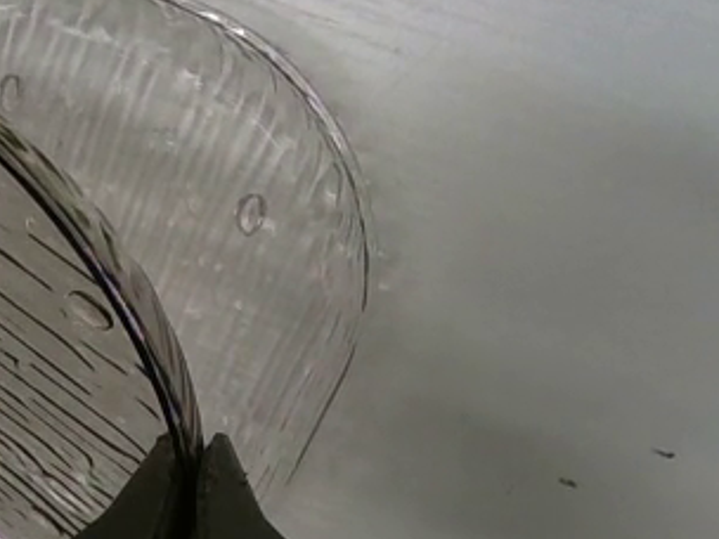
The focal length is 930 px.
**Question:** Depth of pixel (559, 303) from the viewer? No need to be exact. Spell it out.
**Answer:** twenty-one centimetres

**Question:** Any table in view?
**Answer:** yep

